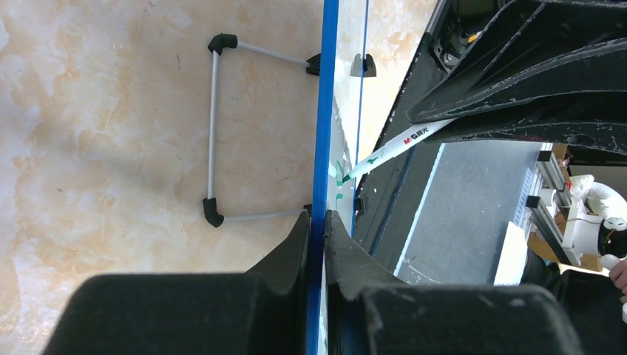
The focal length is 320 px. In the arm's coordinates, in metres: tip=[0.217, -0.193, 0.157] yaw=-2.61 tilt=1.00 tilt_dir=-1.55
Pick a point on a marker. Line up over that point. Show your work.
Marker: at (414, 134)
Spot straight below the gripper: (211, 194)
Offset right in the image ≈ 0.061 m
Offset up in the image ≈ 0.042 m
Image right, in the arm's axes = (cos(yaw), sin(yaw)) = (cos(-2.61), sin(-2.61)) = (-0.862, -0.507)
Image up, in the arm's axes = (-sin(yaw), cos(yaw)) = (0.507, -0.862)
Move = offset right * image right + offset up * image up = 0.061 * (-0.862, -0.507) + 0.042 * (0.507, -0.862) = (-0.031, -0.067) m
Target = tip + move = (0.217, -0.193) + (-0.031, -0.067) = (0.186, -0.260) m
Distance to move = sqrt((-0.031)^2 + (-0.067)^2) = 0.074 m
Lined up to begin with (within 0.02 m)? 0.074 >= 0.02, so no
